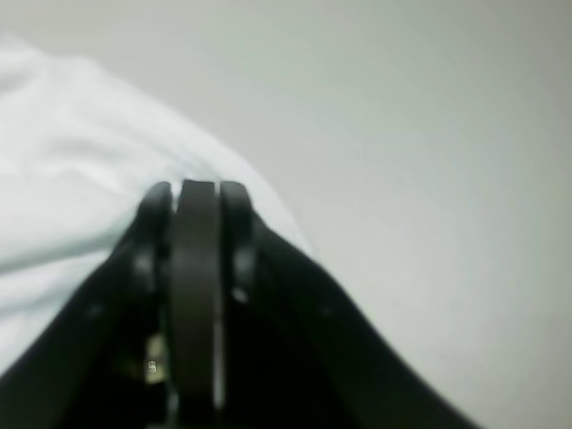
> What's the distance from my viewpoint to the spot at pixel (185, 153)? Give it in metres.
~0.12 metres
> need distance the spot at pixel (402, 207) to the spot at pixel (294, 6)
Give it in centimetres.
~6 centimetres
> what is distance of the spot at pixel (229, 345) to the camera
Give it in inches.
~4 inches
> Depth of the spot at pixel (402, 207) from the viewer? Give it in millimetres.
~133 millimetres
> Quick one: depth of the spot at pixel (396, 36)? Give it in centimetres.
~15 centimetres
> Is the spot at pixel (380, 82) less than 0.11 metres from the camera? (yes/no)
No
